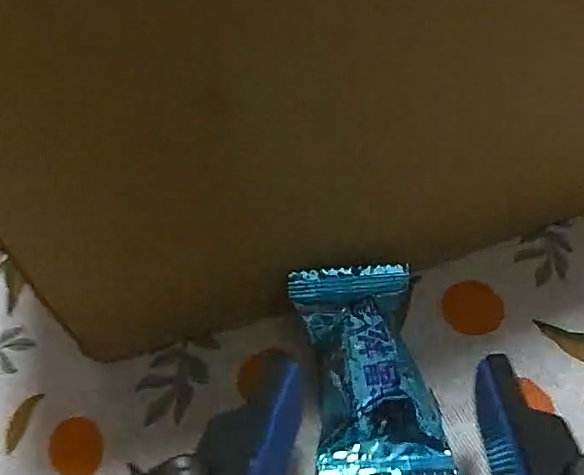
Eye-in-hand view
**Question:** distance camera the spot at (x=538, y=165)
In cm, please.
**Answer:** 15 cm

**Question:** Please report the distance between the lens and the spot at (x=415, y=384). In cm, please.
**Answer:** 14 cm

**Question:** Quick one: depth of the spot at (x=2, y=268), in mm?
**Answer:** 202 mm

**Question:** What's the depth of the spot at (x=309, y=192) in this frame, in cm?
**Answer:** 13 cm

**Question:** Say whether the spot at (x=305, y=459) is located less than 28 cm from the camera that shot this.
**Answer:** Yes

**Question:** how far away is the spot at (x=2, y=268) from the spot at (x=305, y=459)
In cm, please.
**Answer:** 15 cm

